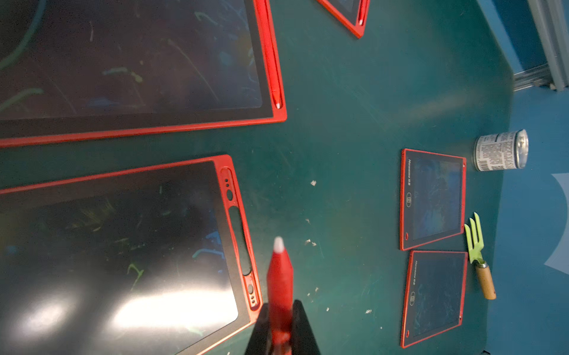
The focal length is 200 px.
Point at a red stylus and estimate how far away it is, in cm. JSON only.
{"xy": [279, 277], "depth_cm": 8.0}
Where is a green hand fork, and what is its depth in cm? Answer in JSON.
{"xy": [476, 245], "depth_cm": 43.5}
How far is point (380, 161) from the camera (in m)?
0.264
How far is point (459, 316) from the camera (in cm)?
41.0
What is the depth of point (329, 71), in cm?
21.5
